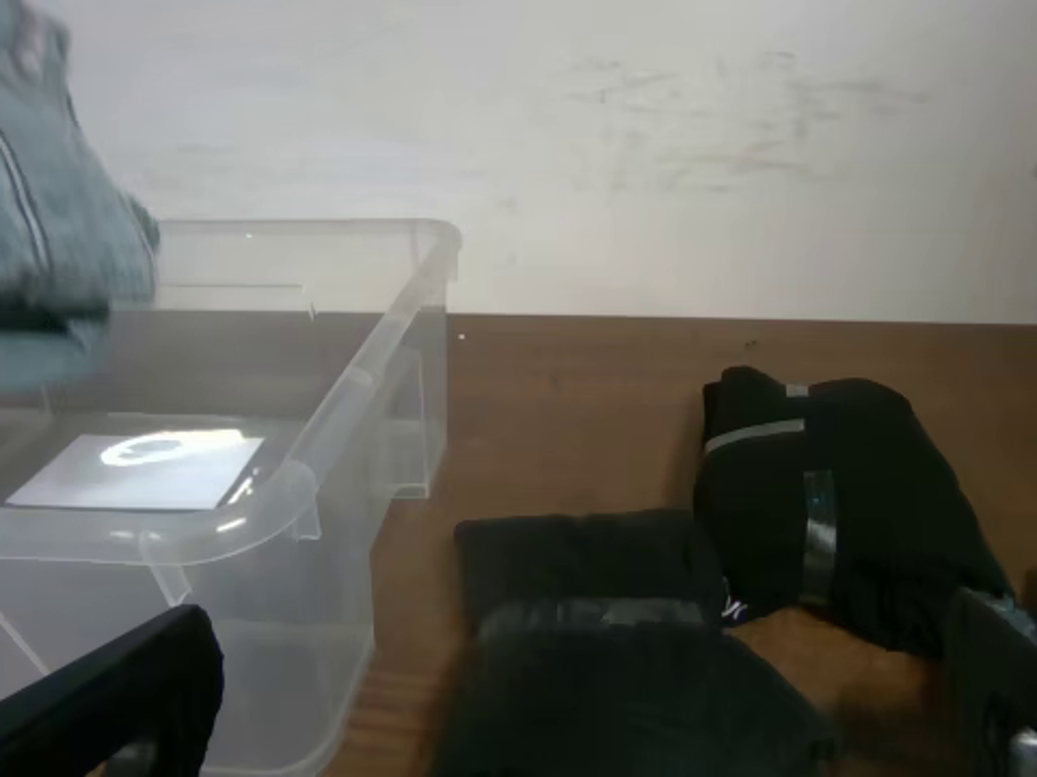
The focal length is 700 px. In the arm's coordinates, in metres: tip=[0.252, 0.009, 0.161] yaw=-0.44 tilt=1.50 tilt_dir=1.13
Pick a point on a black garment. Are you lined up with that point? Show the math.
Black garment: at (906, 536)
Spot straight below the gripper: below the picture
Offset right in the picture: about 0.150 m
Offset up in the picture: about 0.166 m
Picture right, in the arm's axes = (cos(yaw), sin(yaw)) = (cos(-0.44), sin(-0.44)) = (0.905, -0.426)
Picture up, in the arm's axes = (-sin(yaw), cos(yaw)) = (0.426, 0.905)
Move = offset right * picture right + offset up * picture up = 0.150 * (0.905, -0.426) + 0.166 * (0.426, 0.905) = (0.206, 0.086) m
Target = tip + move = (0.252, 0.009) + (0.206, 0.086) = (0.458, 0.095) m
Length of the move = sqrt(0.206^2 + 0.086^2) = 0.223 m
Lined up (within 0.02 m)? 0.223 >= 0.02, so no
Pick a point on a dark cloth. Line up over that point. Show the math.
Dark cloth: at (640, 553)
Spot straight below the gripper: below the picture
Offset right in the picture: about 0.037 m
Offset up in the picture: about 0.170 m
Picture right, in the arm's axes = (cos(yaw), sin(yaw)) = (cos(-0.44), sin(-0.44)) = (0.905, -0.426)
Picture up, in the arm's axes = (-sin(yaw), cos(yaw)) = (0.426, 0.905)
Move = offset right * picture right + offset up * picture up = 0.037 * (0.905, -0.426) + 0.170 * (0.426, 0.905) = (0.106, 0.138) m
Target = tip + move = (0.252, 0.009) + (0.106, 0.138) = (0.358, 0.147) m
Length of the move = sqrt(0.106^2 + 0.138^2) = 0.174 m
Lined up already (within 0.02 m)? 0.174 >= 0.02, so no
